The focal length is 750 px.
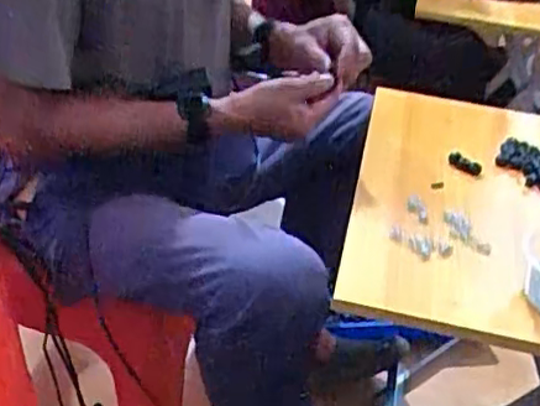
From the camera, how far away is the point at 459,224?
888mm

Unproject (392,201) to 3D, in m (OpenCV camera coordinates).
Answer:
(0.161, 0.001, 1.036)

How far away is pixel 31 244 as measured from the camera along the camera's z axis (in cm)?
104.0

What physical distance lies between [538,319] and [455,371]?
0.641 meters

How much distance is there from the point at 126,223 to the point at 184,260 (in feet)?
0.368

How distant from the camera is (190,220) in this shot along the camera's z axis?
86.3 centimetres

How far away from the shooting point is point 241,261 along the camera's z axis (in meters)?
0.836

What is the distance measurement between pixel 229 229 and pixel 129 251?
161mm

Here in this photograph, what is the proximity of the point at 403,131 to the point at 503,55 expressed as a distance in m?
1.153

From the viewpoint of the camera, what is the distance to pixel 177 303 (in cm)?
91.8

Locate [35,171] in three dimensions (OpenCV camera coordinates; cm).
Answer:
(-30.4, -3.9, 96.0)

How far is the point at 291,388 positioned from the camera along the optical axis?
988 mm

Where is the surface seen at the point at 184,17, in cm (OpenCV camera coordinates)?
(-11.0, -22.7, 97.2)

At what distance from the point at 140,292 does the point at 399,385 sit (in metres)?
0.619

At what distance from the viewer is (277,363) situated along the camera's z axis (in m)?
0.970

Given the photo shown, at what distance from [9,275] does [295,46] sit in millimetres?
543

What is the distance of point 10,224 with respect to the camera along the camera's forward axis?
102.7 centimetres

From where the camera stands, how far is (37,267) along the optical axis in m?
1.075
